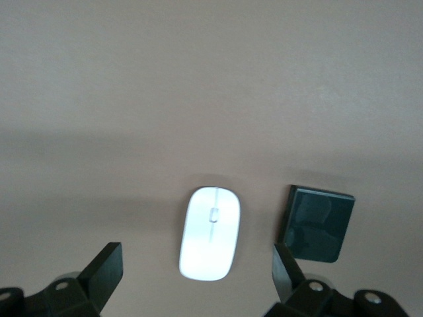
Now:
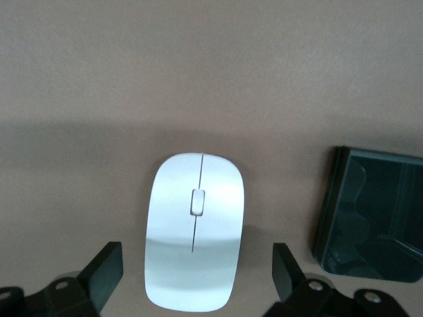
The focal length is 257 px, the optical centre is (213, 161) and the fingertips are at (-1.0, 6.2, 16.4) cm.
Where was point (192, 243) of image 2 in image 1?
[210, 237]
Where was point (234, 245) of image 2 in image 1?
[233, 239]
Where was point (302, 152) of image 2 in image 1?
[271, 187]
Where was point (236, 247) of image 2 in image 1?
[234, 241]
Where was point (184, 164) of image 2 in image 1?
[206, 193]
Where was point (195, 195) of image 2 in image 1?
[212, 211]
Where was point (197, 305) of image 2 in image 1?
[210, 276]
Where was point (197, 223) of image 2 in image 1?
[213, 226]
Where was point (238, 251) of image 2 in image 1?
[235, 242]
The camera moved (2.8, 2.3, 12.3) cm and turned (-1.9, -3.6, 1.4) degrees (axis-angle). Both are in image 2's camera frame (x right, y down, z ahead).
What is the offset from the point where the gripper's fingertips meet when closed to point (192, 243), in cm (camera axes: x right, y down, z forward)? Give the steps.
Same point in image 1: (210, 237)
Lens distortion: small
With the camera's turn undone = (210, 237) rotated by (1.9, 3.6, -1.4) degrees = (228, 228)
Shift in x = 228 - 192 = 36 px
Pixels from centre = 228 - 213 = 15 px
Depth = (focal length * move right - pixels from centre * move ahead) / shift = (257 * 2.8 - 15 * 12.3) / 36 = (719.6 - 184.5) / 36 = 535.1 / 36 = 14.9 cm
Right of the camera = (x - centre x) * depth / focal length = (192 - 213) * 14.9 / 257 = -1.2 cm
Down from the camera = (y - centre y) * depth / focal length = (243 - 161) * 14.9 / 257 = 4.8 cm
From the fingertips = (right, down, depth) - fingertips = (-1.2, 4.8, 14.9) - (-1.0, 6.2, 16.4) = (-0.2, -1.4, -1.5) cm
Is that point where the fingertips would close? maybe
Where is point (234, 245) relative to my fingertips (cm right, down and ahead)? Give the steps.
Same point in image 1: (233, 239)
Lens distortion: small
With the camera's turn undone = (233, 239) rotated by (1.9, 3.6, -1.4) degrees = (251, 230)
Shift in x = 251 - 234 = 17 px
Pixels from centre = 251 - 213 = 38 px
Depth = (focal length * move right - pixels from centre * move ahead) / shift = (257 * 2.8 - 38 * 12.3) / 17 = (719.6 - 467.4) / 17 = 252.2 / 17 = 14.8 cm
Right of the camera = (x - centre x) * depth / focal length = (234 - 213) * 14.8 / 257 = 1.2 cm
Down from the camera = (y - centre y) * depth / focal length = (245 - 161) * 14.8 / 257 = 4.8 cm
From the fingertips = (right, down, depth) - fingertips = (1.2, 4.8, 14.8) - (-1.0, 6.2, 16.4) = (2.2, -1.4, -1.6) cm
Is that point where the fingertips would close? maybe
